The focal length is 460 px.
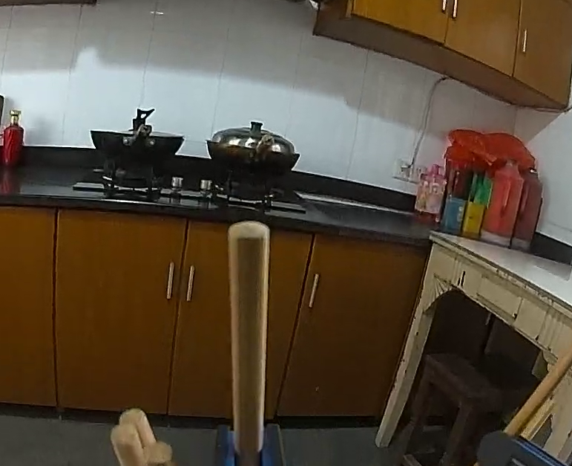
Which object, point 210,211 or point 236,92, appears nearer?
point 210,211

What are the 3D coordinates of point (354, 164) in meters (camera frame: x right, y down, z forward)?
(0.299, -0.303, 1.962)

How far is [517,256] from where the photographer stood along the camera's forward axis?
1.400 metres

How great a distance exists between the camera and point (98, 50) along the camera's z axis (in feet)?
5.253

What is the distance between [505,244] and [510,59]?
0.787 m

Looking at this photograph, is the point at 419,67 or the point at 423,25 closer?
the point at 423,25

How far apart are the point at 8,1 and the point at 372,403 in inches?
83.53

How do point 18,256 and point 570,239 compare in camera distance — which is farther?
point 570,239

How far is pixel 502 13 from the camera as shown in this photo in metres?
1.585

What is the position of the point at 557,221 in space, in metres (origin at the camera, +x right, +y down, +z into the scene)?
(1.218, -0.109, 1.798)

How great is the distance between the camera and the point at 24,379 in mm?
1242

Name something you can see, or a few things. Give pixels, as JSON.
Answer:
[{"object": "upright chopstick", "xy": [248, 320]}]

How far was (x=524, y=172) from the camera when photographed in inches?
72.24

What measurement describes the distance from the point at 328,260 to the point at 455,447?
2.243ft

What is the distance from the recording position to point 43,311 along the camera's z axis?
1.215 meters

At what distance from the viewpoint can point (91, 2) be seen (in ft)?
5.020

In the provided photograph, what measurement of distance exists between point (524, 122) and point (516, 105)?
0.094 m

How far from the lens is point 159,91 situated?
1699mm
